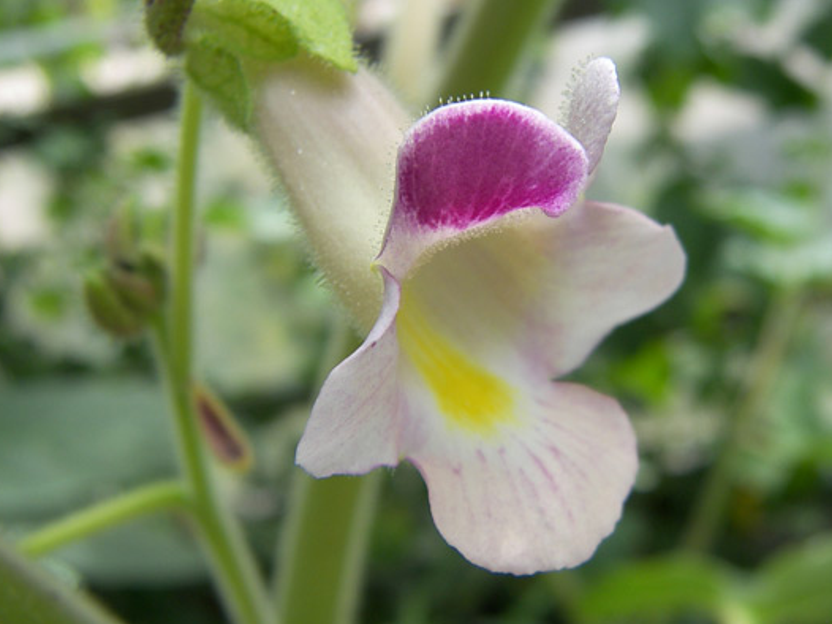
How far does the pink petal near column 533, row 482 extend at its longest?
I'd put the pink petal near column 533, row 482 at 1.6cm.
What's the z-distance of the pink petal near column 533, row 482 from the camera?
Maybe 9.8cm.
